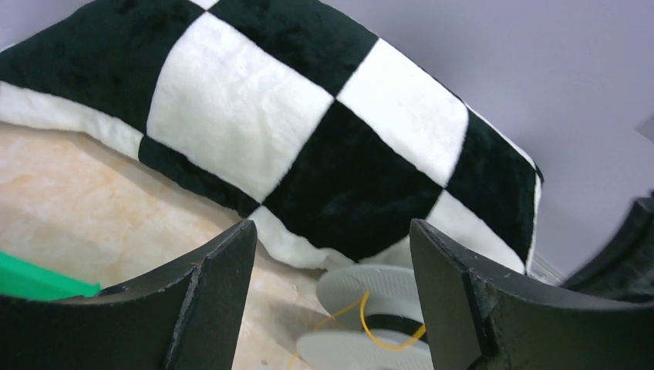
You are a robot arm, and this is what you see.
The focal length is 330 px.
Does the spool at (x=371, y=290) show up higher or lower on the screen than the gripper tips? In the picture, the spool at (x=371, y=290) appears lower than the gripper tips.
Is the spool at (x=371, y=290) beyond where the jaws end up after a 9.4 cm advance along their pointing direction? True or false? False.
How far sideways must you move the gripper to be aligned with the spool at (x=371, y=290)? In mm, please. About 37 mm right, I think.
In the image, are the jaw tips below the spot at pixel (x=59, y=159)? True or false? True.
